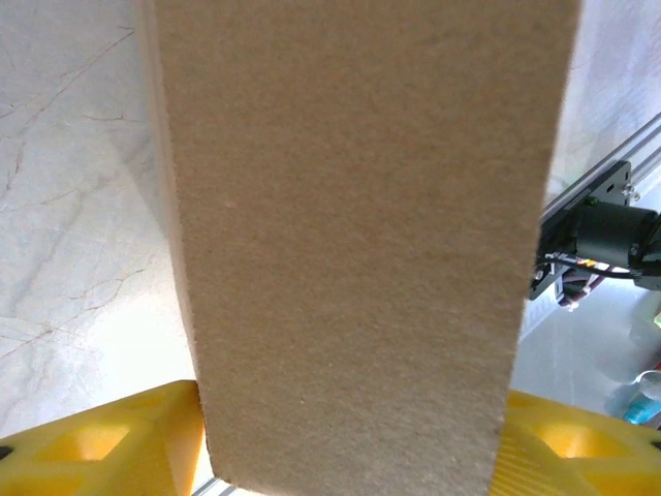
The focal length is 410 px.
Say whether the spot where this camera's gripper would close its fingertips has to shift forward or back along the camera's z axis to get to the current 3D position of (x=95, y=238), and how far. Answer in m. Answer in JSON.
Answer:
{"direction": "forward", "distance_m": 0.103}

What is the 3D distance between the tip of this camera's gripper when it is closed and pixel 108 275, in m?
0.16

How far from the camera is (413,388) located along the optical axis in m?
0.06

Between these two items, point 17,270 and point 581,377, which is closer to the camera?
point 17,270

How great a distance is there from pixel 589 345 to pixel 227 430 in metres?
0.63

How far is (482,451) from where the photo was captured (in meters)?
0.06

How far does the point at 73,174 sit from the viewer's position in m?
0.18

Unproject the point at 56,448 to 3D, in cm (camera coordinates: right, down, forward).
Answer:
(-4.4, 3.3, 6.5)

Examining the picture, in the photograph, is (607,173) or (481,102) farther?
(607,173)

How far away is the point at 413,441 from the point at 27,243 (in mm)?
192

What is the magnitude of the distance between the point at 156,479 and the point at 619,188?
554 mm

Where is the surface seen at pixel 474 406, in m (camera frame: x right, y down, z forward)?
(0.023, 0.024, 0.062)

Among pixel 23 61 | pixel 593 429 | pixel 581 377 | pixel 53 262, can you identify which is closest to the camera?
pixel 593 429

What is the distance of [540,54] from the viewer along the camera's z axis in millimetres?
44

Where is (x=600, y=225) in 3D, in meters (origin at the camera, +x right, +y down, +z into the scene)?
(0.274, -0.023, 0.398)

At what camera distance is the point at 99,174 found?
0.623 ft

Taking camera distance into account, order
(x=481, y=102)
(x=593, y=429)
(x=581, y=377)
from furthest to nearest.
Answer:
(x=581, y=377) > (x=593, y=429) > (x=481, y=102)

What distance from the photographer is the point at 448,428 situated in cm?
6.4

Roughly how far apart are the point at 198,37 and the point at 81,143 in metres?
0.16

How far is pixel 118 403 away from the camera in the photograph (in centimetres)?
7.8

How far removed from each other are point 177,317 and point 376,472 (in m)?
0.18

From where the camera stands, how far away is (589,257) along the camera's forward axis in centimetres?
41.9

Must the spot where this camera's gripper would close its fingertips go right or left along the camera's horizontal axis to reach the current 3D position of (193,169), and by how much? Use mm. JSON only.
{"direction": "left", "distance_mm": 20}

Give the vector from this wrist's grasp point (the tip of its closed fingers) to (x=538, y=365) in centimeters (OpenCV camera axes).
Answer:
(26.2, 10.7, 40.1)

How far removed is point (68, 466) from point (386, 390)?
0.05 metres

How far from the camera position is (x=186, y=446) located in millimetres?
83

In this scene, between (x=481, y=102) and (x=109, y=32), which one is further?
(x=109, y=32)
